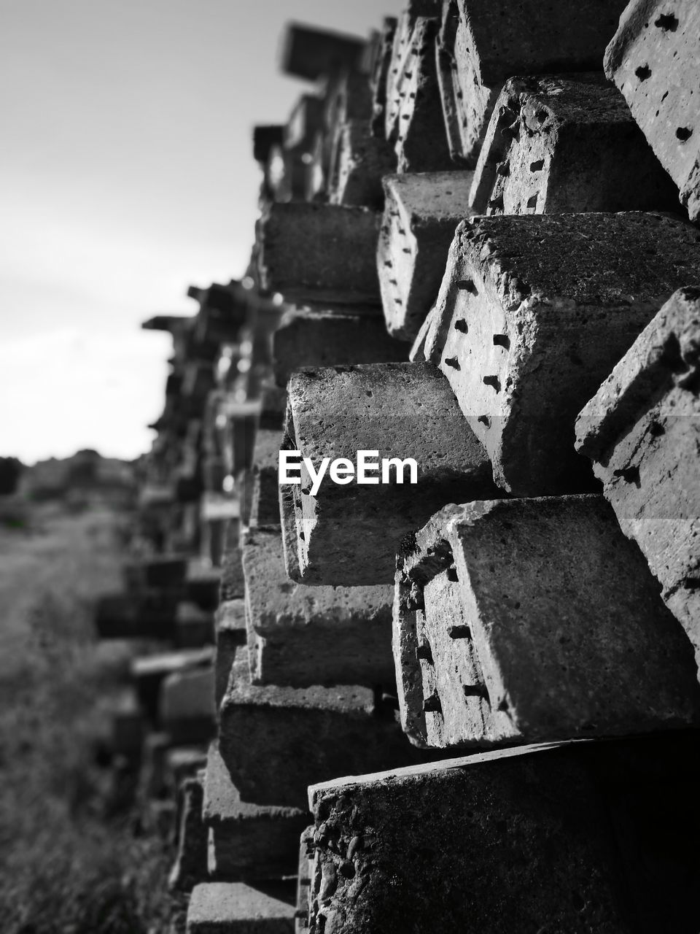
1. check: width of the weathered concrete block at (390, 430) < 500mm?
yes
